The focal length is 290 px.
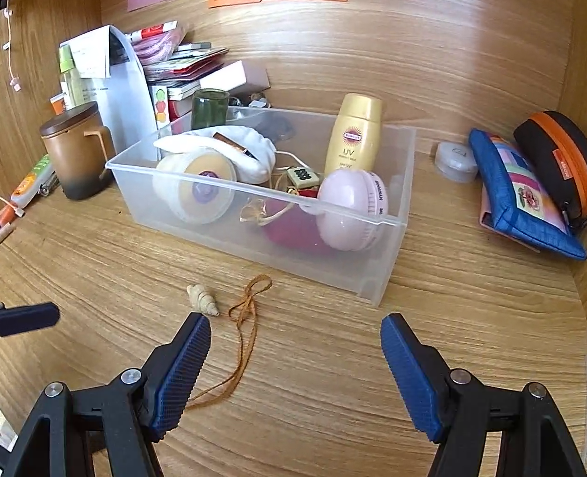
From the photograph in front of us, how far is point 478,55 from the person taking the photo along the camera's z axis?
0.263 metres

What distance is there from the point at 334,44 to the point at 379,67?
6.9cm

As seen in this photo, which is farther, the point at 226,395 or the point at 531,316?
the point at 531,316

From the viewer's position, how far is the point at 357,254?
0.579 ft

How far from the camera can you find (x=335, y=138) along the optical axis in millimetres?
263

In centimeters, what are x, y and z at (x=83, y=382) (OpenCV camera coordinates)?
(-14.9, 10.1, 14.5)

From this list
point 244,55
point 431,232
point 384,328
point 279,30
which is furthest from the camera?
point 244,55

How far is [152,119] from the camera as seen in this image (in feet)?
1.133

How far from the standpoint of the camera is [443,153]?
0.336 meters

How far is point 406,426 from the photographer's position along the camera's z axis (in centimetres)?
13.3

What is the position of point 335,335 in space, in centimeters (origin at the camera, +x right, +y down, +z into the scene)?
(2.8, 6.4, 18.4)

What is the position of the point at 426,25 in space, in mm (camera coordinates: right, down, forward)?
(170, -274, 267)

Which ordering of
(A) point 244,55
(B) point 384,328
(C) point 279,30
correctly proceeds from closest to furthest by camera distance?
(B) point 384,328 < (C) point 279,30 < (A) point 244,55

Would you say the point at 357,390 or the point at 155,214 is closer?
the point at 357,390

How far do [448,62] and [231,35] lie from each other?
0.313 m

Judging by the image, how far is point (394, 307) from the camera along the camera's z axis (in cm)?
19.9

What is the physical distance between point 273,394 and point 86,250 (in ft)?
0.779

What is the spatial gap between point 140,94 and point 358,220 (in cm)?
35.0

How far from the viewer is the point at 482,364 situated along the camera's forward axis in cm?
15.6

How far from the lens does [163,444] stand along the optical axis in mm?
124

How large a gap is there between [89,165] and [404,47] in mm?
434

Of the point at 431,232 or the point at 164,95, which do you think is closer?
the point at 431,232

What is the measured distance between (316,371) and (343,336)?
0.031 metres
